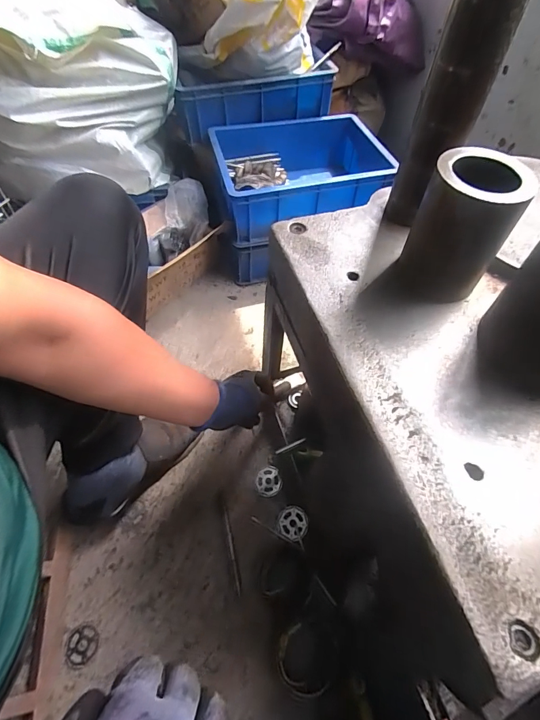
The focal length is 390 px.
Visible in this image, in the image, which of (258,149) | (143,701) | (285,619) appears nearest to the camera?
(143,701)

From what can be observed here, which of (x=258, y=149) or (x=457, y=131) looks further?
(x=258, y=149)

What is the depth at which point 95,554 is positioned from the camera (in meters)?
0.708

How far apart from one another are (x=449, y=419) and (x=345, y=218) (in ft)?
0.920

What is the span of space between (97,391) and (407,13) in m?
1.219

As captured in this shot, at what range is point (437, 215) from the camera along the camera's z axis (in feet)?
1.206

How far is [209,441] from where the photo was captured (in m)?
0.796

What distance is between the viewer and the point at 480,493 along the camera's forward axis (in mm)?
324

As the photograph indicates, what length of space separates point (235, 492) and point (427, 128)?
64.8cm

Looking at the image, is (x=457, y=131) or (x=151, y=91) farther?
(x=151, y=91)

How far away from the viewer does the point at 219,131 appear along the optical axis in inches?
35.44

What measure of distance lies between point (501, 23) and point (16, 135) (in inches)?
36.20

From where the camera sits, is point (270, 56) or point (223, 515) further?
point (270, 56)

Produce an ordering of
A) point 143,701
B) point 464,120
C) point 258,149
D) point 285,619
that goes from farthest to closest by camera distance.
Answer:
point 258,149
point 285,619
point 464,120
point 143,701

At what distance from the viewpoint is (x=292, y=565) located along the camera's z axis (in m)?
0.690

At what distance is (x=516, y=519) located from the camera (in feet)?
1.035

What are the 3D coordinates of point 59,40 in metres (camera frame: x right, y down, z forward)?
(-0.396, -0.600, 0.658)

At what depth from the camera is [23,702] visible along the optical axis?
0.588m

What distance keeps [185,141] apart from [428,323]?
0.873 metres

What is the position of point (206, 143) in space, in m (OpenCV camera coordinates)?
(-0.161, -0.560, 0.930)

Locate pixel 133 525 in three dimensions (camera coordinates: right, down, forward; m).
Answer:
(-0.230, 0.271, 0.723)

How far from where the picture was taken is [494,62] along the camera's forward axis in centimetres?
31.3

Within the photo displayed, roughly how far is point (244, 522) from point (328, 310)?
466 millimetres
